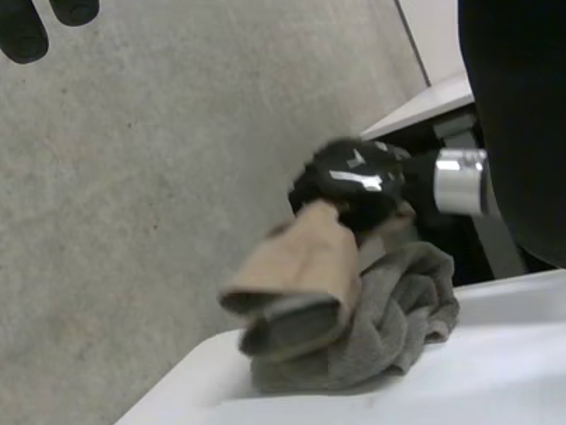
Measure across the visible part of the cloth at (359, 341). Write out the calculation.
Real size: about 23.0 cm
Edges: (297, 390), (453, 268)
Size in the image = sqrt((453 - 297)^2 + (390 - 268)^2) = 198 px
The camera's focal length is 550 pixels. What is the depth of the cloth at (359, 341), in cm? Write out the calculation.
Depth = focal length * real size / size in the image = 550 * 23.0 / 198 = 63.9 cm
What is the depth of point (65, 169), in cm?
81.3
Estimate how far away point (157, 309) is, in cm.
88.0
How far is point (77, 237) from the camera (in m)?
0.795
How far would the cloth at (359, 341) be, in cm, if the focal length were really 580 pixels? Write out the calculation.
Depth = focal length * real size / size in the image = 580 * 23.0 / 198 = 67.4 cm
